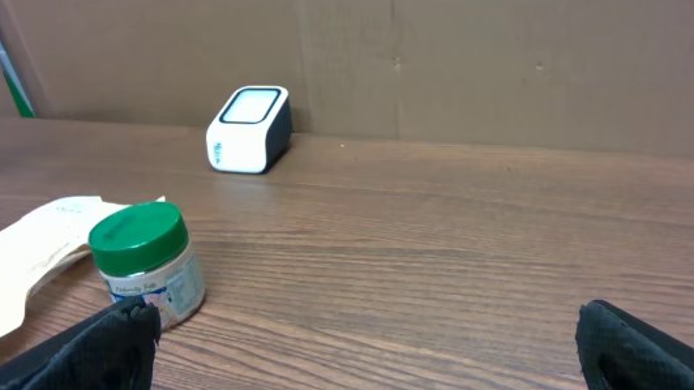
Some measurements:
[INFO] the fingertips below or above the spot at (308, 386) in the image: Above.
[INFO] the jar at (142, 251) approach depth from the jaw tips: 17 cm.
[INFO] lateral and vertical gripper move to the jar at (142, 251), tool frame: Left 17 cm and down 11 cm.
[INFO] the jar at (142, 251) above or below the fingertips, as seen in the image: Above.
